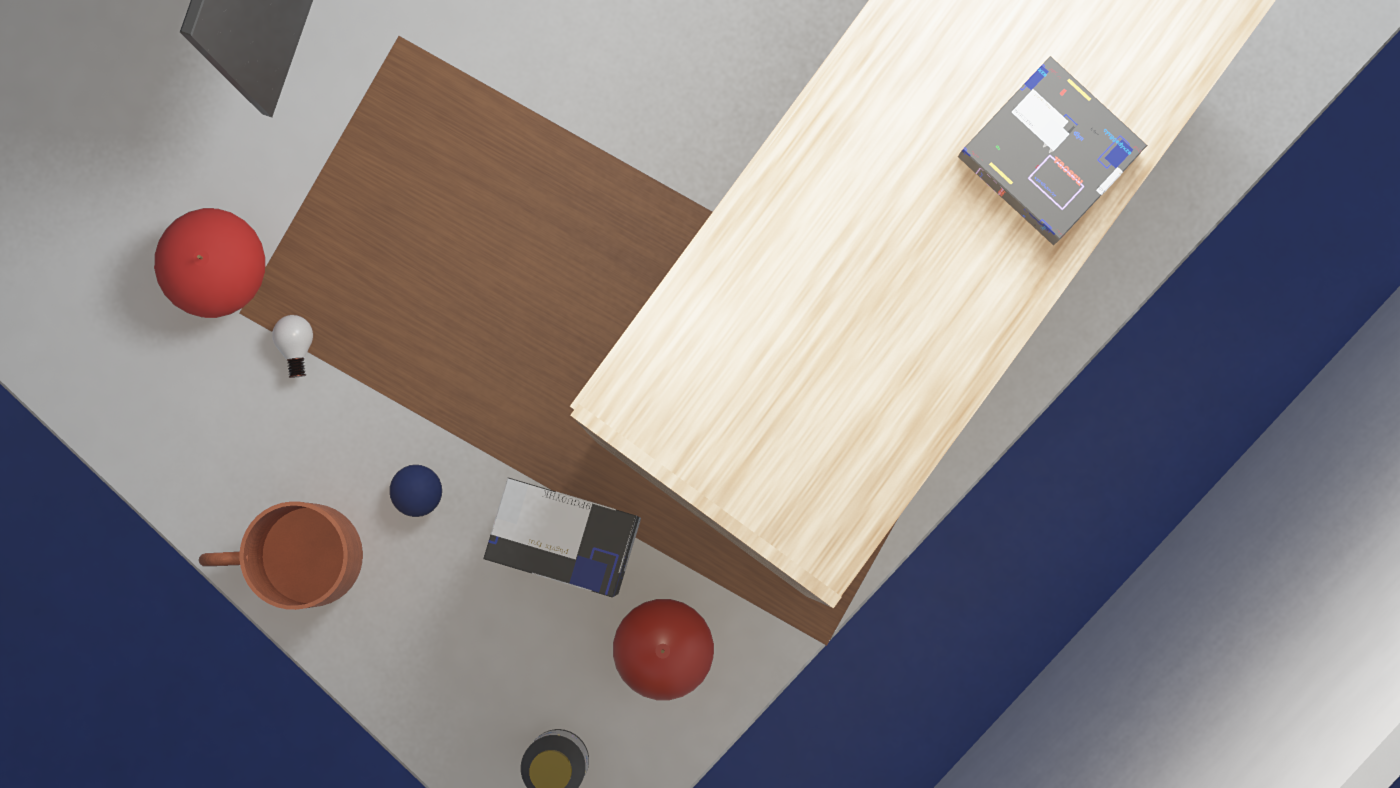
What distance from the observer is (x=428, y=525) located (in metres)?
2.20

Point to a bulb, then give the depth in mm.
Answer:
[293, 342], 2176 mm

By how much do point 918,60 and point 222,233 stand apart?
2.032 feet

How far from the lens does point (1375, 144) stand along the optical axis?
313.0 cm

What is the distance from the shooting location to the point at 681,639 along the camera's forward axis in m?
2.13

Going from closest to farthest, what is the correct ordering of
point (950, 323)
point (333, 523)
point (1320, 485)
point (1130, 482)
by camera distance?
point (950, 323), point (333, 523), point (1320, 485), point (1130, 482)

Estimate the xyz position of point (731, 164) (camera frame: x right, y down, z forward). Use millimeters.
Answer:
(24, -176, 2213)

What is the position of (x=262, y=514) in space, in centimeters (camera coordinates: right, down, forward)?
(-31.9, 8.8, 210.2)

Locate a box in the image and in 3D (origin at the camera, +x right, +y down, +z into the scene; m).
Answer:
[562,538], at (-0.097, 0.102, 2.039)

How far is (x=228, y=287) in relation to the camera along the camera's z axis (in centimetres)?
214.0

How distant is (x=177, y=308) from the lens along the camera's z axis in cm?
220.7

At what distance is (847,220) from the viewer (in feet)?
5.78

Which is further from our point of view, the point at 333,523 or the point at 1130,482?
the point at 1130,482

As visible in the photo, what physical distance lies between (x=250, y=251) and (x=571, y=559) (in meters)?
0.35

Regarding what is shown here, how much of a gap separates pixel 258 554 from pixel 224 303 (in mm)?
191

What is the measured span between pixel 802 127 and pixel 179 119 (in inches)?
25.47

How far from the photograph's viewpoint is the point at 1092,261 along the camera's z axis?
220.9cm

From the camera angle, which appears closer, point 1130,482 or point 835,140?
point 835,140

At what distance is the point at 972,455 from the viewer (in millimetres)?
2201
